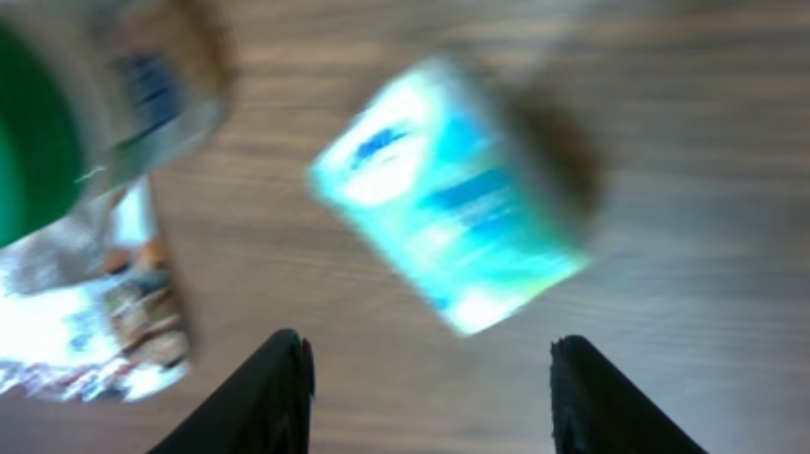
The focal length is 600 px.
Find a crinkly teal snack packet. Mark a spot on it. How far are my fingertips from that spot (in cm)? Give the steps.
Where the fingertips would meet: pixel (444, 364), depth: about 9.5 cm
Crinkly teal snack packet: pixel (433, 174), depth: about 16.0 cm
Forward = object depth - fingertip depth = 16.0 - 9.5 = 6.5 cm
Right of the fingertips: about -0.3 cm
Down from the fingertips: about -2.7 cm
Straight-line distance = sqrt(forward^2 + right^2 + down^2) = sqrt(6.5^2 + (-0.3)^2 + (-2.7)^2) = 7.0 cm
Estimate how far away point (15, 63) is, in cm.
14.6
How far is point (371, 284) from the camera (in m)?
0.229
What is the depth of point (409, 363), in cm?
23.8
